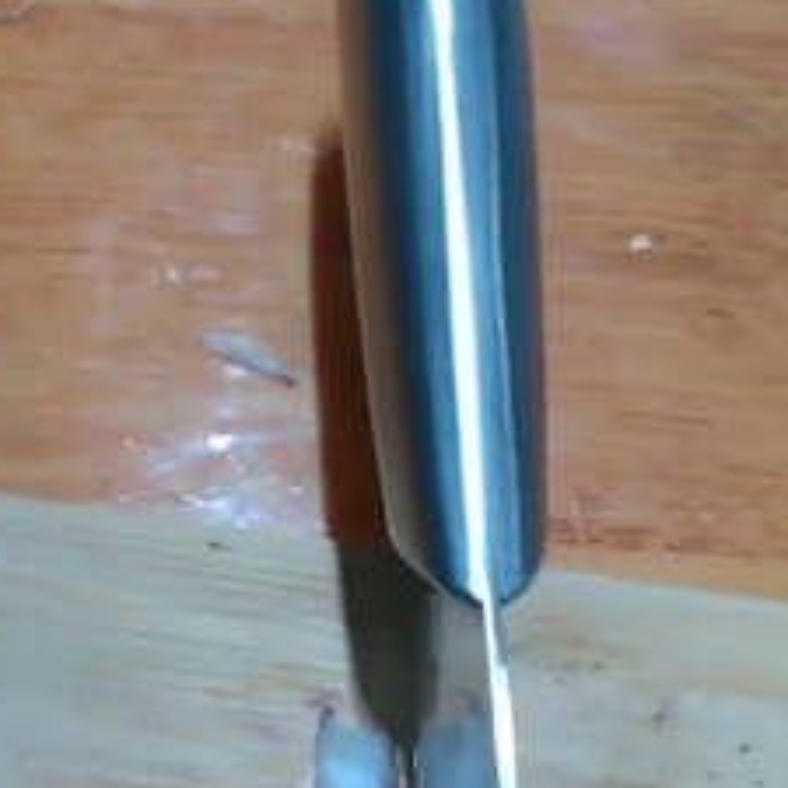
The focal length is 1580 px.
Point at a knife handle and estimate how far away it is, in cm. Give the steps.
Location: (443, 211)
Edges: (357, 283), (536, 273)
Apparent size = √((536 - 357)² + (283 - 273)²) = 179 px
Actual size ≈ 2.1 cm
Depth = focal length × actual size / apparent size = 1580 × 2.1 / 179 = 18.5 cm
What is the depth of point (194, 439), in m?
0.30
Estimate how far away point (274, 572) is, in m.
0.28
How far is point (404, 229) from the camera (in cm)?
18.3
